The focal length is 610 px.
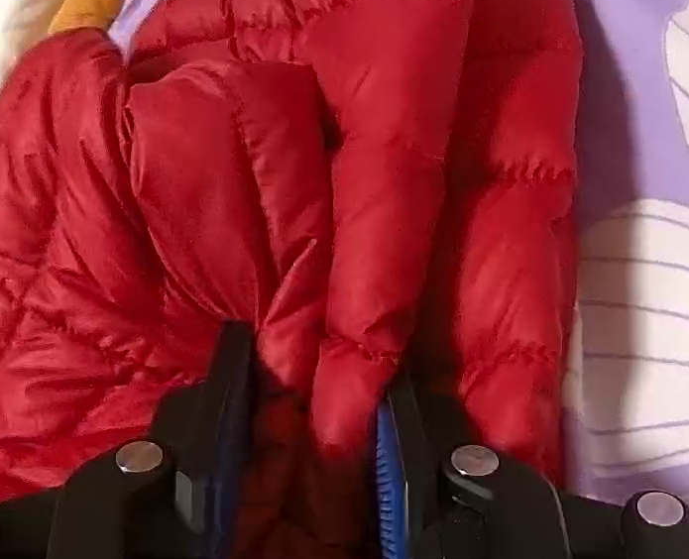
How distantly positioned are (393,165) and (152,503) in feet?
0.25

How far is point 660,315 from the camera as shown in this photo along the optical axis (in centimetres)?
13.3

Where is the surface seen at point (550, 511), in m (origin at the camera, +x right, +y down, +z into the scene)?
(0.027, 0.031, 0.076)

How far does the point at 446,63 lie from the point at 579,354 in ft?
0.25

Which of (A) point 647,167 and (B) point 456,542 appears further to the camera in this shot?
(A) point 647,167

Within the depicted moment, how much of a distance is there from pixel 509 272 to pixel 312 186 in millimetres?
45

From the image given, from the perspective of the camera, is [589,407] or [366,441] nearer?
[366,441]

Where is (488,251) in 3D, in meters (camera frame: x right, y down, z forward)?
(0.031, -0.006, 0.132)

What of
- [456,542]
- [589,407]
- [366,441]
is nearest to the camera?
[456,542]

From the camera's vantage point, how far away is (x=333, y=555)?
11.2cm

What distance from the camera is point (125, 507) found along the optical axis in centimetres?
7.3

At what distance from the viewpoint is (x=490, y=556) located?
0.236ft

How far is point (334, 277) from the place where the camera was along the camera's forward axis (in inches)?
4.61

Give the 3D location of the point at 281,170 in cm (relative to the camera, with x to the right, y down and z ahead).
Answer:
(-1.3, -2.2, 12.5)

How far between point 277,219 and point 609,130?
0.328 feet

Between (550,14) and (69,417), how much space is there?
0.514 ft

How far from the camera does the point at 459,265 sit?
132 millimetres

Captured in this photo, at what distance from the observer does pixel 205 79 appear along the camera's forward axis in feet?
0.43

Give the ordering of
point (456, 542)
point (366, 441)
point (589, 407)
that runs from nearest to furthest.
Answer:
point (456, 542), point (366, 441), point (589, 407)

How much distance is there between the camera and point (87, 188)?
13.0 centimetres

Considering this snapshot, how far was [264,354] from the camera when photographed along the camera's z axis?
0.12 meters

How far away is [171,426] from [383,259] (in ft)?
0.16

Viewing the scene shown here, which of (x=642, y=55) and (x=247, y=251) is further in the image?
(x=642, y=55)
